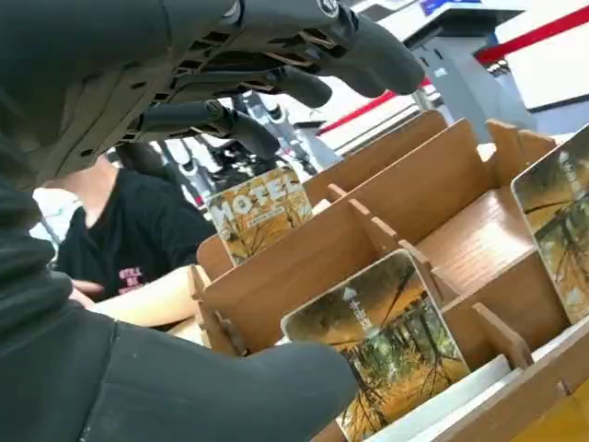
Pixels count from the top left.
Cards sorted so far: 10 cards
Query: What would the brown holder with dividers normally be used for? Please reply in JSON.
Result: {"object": "divided wooden holder", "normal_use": "storing and sorting items in separate compartments"}
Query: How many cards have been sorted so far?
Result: 10 cards so far
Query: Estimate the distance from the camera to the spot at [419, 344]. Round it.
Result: ~0.15 meters
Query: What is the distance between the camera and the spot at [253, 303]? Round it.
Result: ~0.23 meters
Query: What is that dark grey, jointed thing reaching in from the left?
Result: It is a robotic hand with several fingers.
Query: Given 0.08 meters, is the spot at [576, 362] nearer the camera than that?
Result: no
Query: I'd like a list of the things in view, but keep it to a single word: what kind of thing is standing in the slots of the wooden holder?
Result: Cards
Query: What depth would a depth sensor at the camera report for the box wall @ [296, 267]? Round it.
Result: ~0.23 meters
